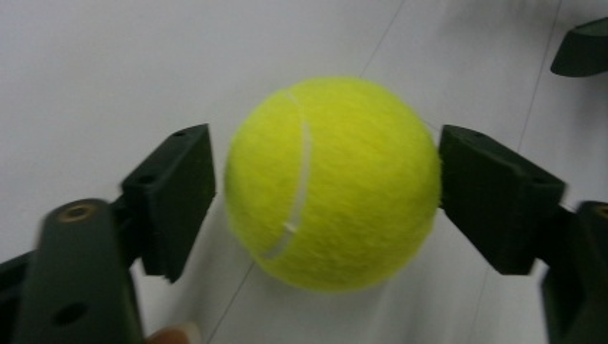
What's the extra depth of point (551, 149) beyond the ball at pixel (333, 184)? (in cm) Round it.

10cm.

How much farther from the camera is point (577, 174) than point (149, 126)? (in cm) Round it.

4cm.

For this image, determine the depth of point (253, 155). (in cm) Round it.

8cm.

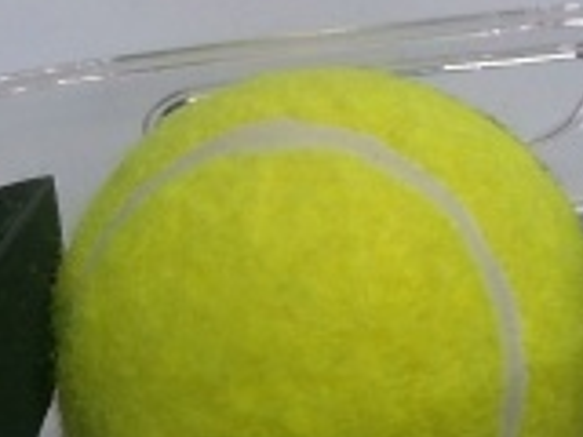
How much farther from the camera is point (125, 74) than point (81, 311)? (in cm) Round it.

4cm.

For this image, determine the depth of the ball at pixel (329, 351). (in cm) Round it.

8cm.

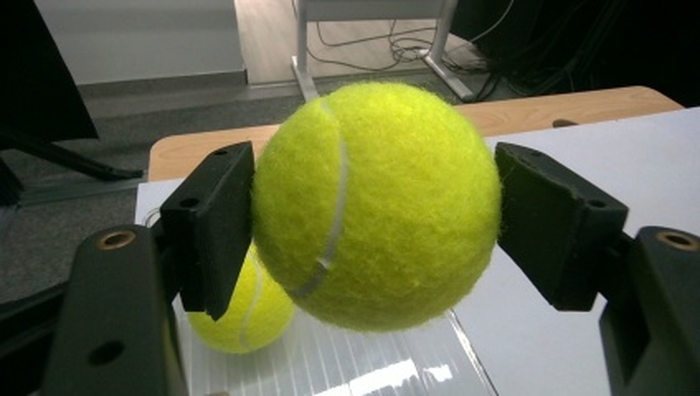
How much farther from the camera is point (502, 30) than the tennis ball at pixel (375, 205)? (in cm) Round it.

175cm.

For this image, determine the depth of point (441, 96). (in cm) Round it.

182cm.

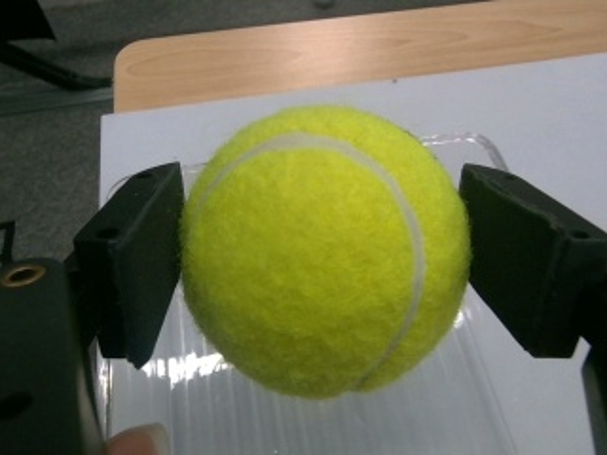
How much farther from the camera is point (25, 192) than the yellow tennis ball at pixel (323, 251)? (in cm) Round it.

92cm.

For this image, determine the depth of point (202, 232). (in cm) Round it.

9cm.

